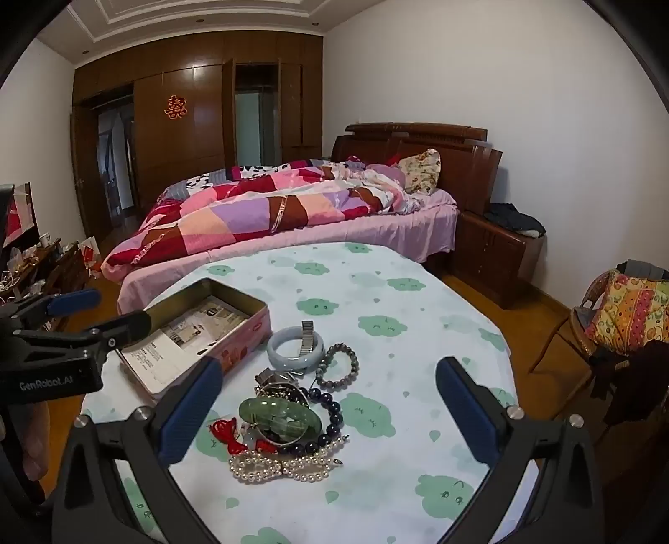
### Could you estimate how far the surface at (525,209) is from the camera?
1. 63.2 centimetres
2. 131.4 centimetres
2

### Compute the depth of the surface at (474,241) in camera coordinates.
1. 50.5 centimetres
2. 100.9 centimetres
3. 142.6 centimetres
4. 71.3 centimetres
3

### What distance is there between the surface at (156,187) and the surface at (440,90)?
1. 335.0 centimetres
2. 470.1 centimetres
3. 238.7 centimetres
1

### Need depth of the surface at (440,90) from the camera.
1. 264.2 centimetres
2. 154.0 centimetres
2

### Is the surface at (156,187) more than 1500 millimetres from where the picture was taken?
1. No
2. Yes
2

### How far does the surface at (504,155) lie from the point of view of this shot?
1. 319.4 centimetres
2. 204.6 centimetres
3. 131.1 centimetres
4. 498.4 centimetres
3

